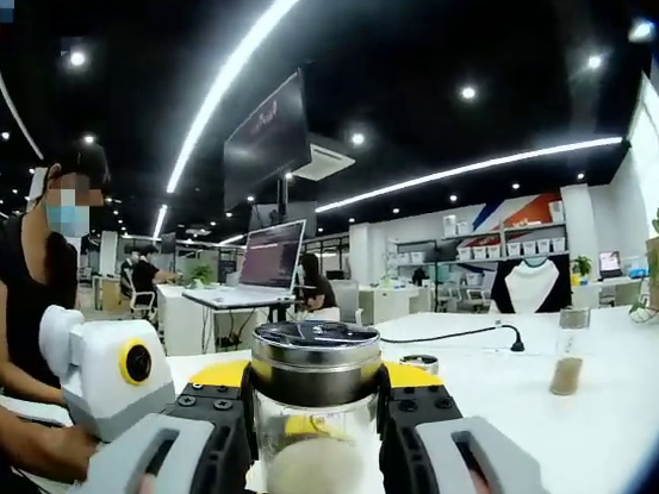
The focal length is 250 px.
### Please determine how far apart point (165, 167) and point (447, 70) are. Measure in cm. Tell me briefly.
A straight line from point (165, 167) to point (447, 70) would be 441.7 centimetres long.

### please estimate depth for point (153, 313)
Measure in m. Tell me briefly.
Along the camera's viewing axis, point (153, 313) is 2.685 metres out.

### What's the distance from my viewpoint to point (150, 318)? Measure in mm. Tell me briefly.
From the lens, point (150, 318) is about 2684 millimetres away.

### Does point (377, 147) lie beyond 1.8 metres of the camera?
Yes.

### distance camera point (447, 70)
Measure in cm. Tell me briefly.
The distance from the camera to point (447, 70) is 188.2 centimetres.

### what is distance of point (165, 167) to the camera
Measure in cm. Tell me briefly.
Point (165, 167) sits 355.7 centimetres from the camera.

